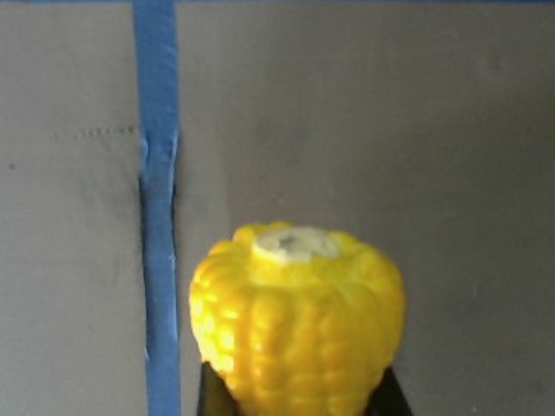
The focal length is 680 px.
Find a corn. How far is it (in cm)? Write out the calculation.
Location: (298, 307)
Endpoints: (212, 366), (385, 366)
Apparent size = 385 - 212 = 173 px
Physical size ≈ 3.6 cm
Distance from the camera = focal length × physical size / apparent size = 680 × 3.6 / 173 = 14.2 cm
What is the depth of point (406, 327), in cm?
20.0
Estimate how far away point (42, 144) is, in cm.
17.6
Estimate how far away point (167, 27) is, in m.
0.164
